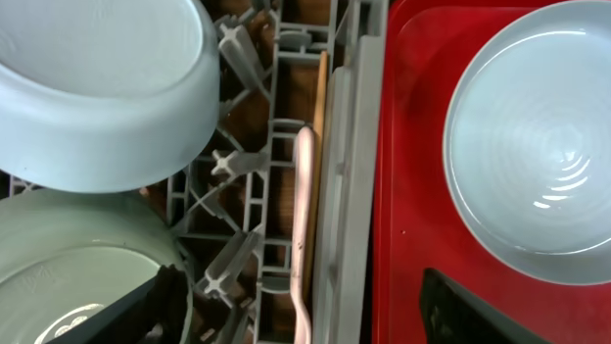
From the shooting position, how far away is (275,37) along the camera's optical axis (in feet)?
0.668

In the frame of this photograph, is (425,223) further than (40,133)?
Yes

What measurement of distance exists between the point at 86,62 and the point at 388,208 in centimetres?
19.0

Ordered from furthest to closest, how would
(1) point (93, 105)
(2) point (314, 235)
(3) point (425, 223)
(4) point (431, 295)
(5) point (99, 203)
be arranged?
(3) point (425, 223) → (2) point (314, 235) → (5) point (99, 203) → (1) point (93, 105) → (4) point (431, 295)

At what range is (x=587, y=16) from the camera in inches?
8.31

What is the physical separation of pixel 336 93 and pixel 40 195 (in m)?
0.149

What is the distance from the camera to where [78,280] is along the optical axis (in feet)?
0.418

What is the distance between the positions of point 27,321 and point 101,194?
62 millimetres

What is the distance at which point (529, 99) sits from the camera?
221 mm

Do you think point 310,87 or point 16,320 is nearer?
point 16,320

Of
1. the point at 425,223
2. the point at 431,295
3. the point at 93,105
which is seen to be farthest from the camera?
the point at 425,223

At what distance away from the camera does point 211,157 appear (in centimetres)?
21.3

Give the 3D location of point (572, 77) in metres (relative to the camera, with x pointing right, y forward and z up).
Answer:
(0.187, 0.221, 0.066)

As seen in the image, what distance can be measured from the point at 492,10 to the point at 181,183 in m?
0.248

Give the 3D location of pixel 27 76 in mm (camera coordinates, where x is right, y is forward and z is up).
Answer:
(-94, 106, 32)

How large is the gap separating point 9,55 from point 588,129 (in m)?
0.324

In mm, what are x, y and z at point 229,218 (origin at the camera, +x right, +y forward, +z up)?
(-51, 214, -31)

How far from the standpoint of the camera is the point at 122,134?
0.406 ft

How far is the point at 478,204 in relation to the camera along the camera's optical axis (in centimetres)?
22.7

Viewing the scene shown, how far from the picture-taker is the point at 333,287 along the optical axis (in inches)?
6.06

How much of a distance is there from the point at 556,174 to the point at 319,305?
192mm

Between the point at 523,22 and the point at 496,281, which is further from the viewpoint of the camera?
the point at 496,281

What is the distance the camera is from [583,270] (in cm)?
22.0
